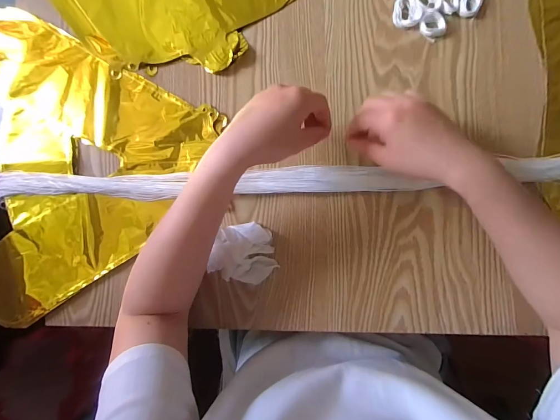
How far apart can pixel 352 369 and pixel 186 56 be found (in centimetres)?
40.3

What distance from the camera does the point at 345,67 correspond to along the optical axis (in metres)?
0.393

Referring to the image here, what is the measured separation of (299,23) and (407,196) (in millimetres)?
247

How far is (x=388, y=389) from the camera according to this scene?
28.9 cm

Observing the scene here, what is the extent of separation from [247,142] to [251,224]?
0.135m

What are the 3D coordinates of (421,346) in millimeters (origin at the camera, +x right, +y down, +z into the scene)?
(213, 205, 494)

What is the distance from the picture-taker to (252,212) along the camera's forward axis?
39.7 cm

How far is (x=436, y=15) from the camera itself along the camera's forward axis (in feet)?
1.250

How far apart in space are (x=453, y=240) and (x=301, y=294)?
0.615ft

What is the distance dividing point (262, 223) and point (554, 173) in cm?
32.8

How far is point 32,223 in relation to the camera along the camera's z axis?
416mm

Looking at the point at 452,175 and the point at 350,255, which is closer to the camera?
the point at 452,175

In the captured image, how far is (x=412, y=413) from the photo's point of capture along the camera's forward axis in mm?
271

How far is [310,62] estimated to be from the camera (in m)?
0.396

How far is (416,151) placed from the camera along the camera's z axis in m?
0.290

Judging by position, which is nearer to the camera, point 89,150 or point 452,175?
point 452,175

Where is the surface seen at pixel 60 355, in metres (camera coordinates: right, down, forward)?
(-0.687, 0.455, 1.000)

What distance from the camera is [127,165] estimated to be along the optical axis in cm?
40.7

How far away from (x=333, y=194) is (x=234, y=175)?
14.5 centimetres

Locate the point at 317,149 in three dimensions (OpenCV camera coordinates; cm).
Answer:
(4.5, -7.3, 39.3)
